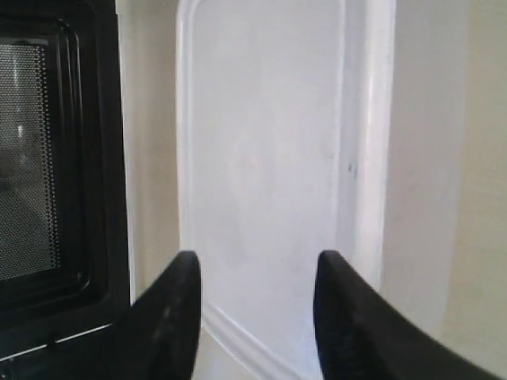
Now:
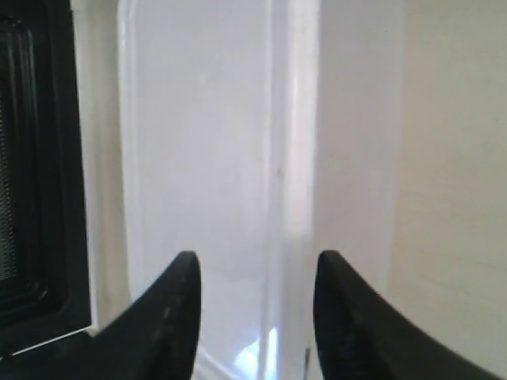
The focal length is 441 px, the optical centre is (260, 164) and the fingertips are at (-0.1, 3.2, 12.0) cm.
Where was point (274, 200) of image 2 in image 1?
[343, 196]
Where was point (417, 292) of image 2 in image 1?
[478, 291]
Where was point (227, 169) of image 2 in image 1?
[291, 166]
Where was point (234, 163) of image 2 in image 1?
[299, 160]
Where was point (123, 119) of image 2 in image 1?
[179, 118]
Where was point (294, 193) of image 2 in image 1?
[366, 190]
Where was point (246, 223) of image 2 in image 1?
[311, 219]
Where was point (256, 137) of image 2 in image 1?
[324, 135]
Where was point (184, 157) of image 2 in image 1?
[243, 153]
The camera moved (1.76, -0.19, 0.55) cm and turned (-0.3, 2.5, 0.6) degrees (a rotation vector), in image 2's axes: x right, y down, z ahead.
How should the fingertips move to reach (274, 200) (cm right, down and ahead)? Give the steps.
In image 1: (343, 196)
Lens distortion: small
Corrected for the turn = (343, 196) rotated by (0.3, -2.5, -0.6) degrees = (324, 193)
Shift in x = 324 - 274 = 50 px
Pixels from centre = 324 - 260 = 64 px
Depth = (focal length * move right - pixels from centre * move ahead) / shift = (441 * 1.76 - 64 * 0.55) / 50 = (776.16 - 35.2) / 50 = 740.96 / 50 = 14.8 cm
Right of the camera = (x - centre x) * depth / focal length = (274 - 260) * 14.8 / 441 = 0.5 cm
Down from the camera = (y - centre y) * depth / focal length = (200 - 164) * 14.8 / 441 = 1.2 cm
From the fingertips = (right, down, depth) - fingertips = (0.5, 1.2, 14.8) - (-0.1, 3.2, 12.0) = (0.6, -2.0, 2.8) cm
Between the fingers? no
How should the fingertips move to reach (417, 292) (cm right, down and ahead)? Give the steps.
In image 1: (478, 291)
Lens distortion: small
Corrected for the turn = (478, 291) rotated by (0.3, -2.5, -0.6) degrees = (456, 284)
Shift in x = 456 - 417 = 39 px
Pixels from centre = 456 - 260 = 196 px
Depth = (focal length * move right - pixels from centre * move ahead) / shift = (441 * 1.76 - 196 * 0.55) / 39 = (776.16 - 107.8) / 39 = 668.36 / 39 = 17.1 cm
Right of the camera = (x - centre x) * depth / focal length = (417 - 260) * 17.1 / 441 = 6.1 cm
Down from the camera = (y - centre y) * depth / focal length = (292 - 164) * 17.1 / 441 = 5.0 cm
From the fingertips = (right, down, depth) - fingertips = (6.1, 5.0, 17.1) - (-0.1, 3.2, 12.0) = (6.2, 1.8, 5.1) cm
Between the fingers? no
